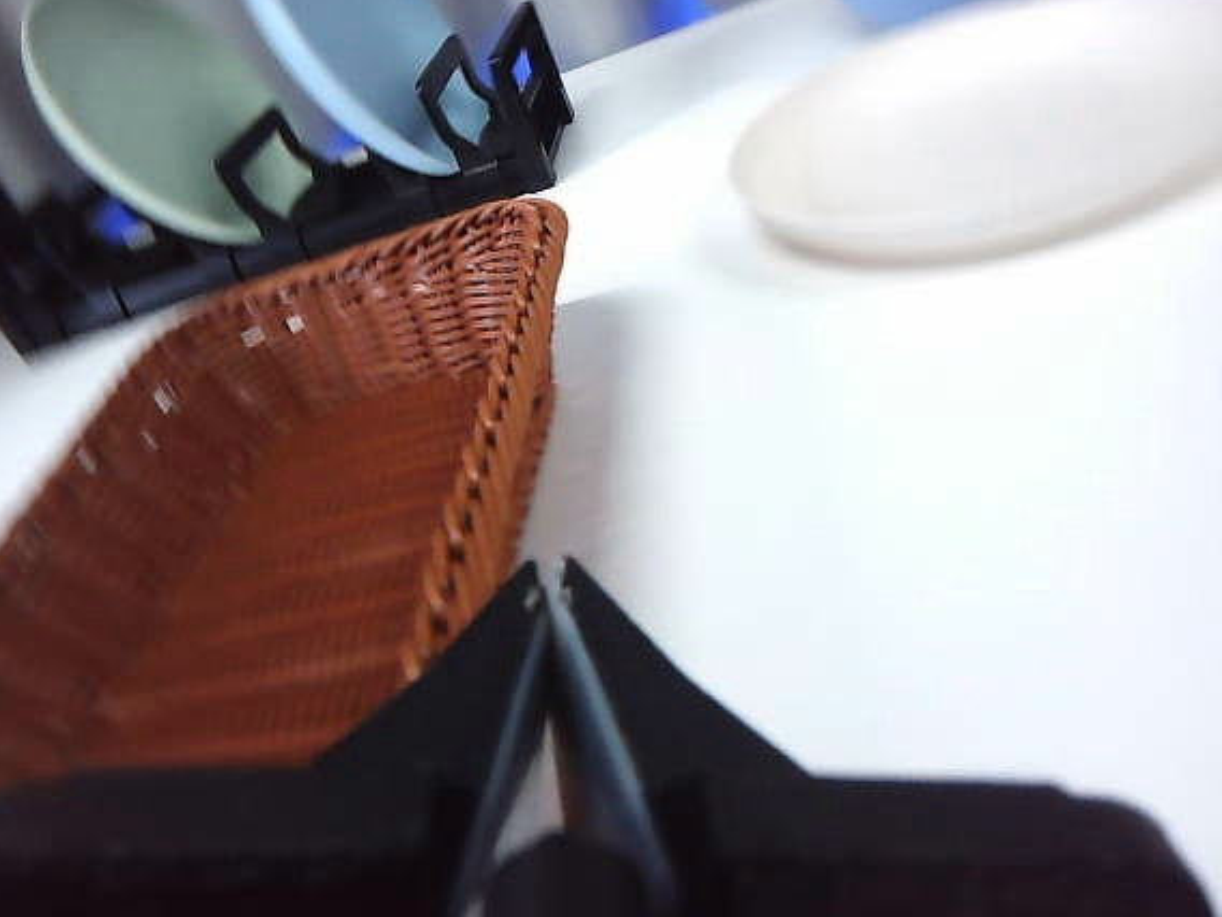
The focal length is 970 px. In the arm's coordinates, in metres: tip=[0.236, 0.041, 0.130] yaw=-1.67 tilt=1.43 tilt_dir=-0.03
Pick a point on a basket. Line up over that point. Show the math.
Basket: pixel (297, 468)
Where the gripper would land: below the image
Offset right in the image ≈ -0.156 m
Offset up in the image ≈ 0.245 m
Image right, in the arm's axes = (cos(yaw), sin(yaw)) = (cos(-1.67), sin(-1.67)) = (-0.099, -0.995)
Image up, in the arm's axes = (-sin(yaw), cos(yaw)) = (0.995, -0.099)
Move = offset right × image right + offset up × image up = -0.156 × (-0.099, -0.995) + 0.245 × (0.995, -0.099) = (0.259, 0.131) m
New position = tip + move = (0.236, 0.041) + (0.259, 0.131) = (0.495, 0.172) m
Length of the move = √(0.259² + 0.131²) = 0.290 m
Already lined up (within 0.02 m)? 0.290 ≥ 0.02, so no
